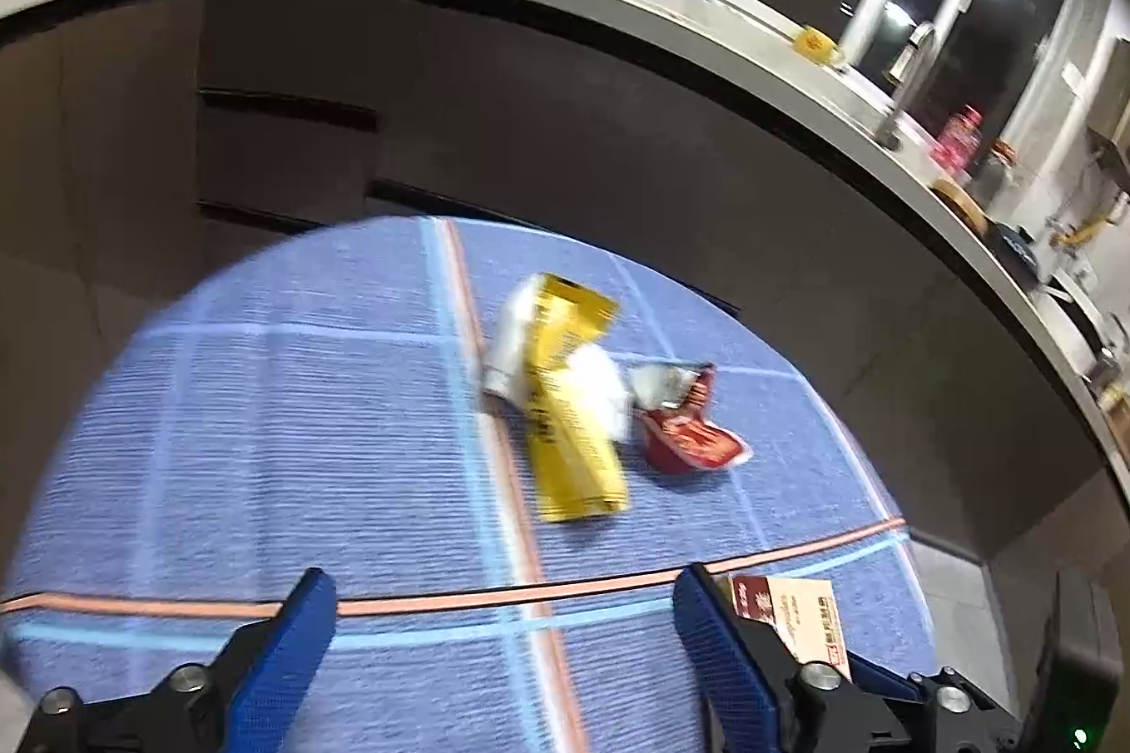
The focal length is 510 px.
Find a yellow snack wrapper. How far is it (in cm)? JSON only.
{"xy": [580, 477], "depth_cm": 23.1}
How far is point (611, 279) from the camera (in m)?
0.393
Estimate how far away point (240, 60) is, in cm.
55.5
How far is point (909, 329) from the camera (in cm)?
75.2
